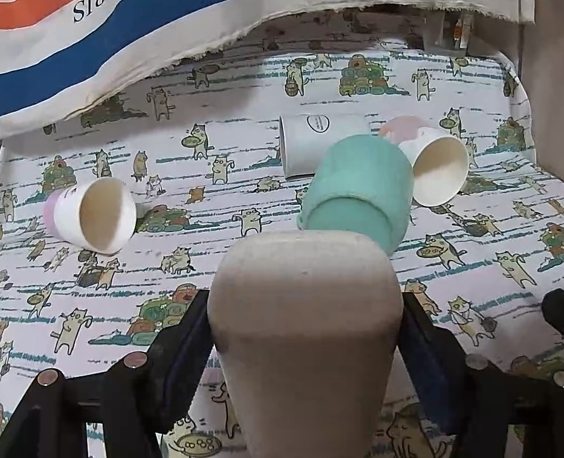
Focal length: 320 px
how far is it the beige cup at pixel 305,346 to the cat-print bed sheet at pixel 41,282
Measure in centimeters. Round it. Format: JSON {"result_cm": 33}
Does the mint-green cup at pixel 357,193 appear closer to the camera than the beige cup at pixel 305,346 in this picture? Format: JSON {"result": false}
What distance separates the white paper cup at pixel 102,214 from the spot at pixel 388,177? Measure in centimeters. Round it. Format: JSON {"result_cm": 29}
